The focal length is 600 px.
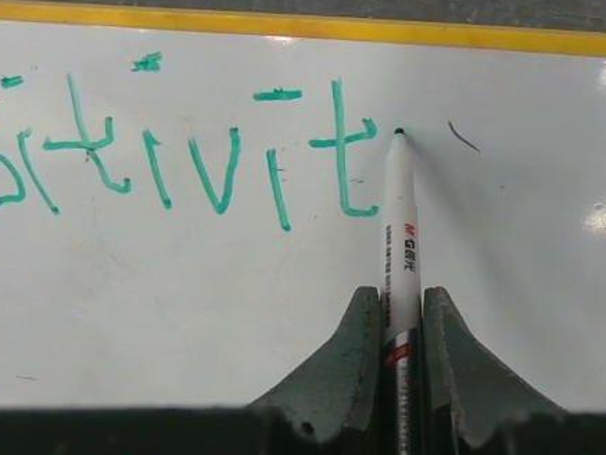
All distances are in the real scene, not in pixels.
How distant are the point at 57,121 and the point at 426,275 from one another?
0.14 metres

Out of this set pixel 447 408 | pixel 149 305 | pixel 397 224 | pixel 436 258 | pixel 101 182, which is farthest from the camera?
pixel 149 305

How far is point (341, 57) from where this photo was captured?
18.1cm

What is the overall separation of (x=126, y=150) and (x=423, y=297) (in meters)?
0.13

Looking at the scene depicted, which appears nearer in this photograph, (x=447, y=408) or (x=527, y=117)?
(x=447, y=408)

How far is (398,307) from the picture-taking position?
0.409ft

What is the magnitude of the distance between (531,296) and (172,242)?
0.13 metres

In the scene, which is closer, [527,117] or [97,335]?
[527,117]

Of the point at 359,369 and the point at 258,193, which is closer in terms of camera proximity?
the point at 359,369

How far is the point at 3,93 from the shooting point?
228 millimetres

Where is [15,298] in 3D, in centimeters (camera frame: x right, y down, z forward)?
(-12.0, 3.1, 28.0)

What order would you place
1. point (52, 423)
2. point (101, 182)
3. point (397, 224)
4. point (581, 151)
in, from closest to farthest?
point (52, 423) < point (397, 224) < point (581, 151) < point (101, 182)

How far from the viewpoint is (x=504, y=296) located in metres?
0.20

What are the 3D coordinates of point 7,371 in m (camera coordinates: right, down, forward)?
(-0.134, 0.067, 0.306)

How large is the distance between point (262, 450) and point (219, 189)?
189 millimetres

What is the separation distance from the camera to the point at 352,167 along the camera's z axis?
19.7 cm

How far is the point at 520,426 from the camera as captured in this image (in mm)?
32

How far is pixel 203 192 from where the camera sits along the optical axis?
0.22m

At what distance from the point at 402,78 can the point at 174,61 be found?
7.4 cm

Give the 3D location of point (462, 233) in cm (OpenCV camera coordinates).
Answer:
(5.4, 0.2, 19.6)

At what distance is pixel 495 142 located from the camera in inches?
6.99

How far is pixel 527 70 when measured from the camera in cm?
16.5
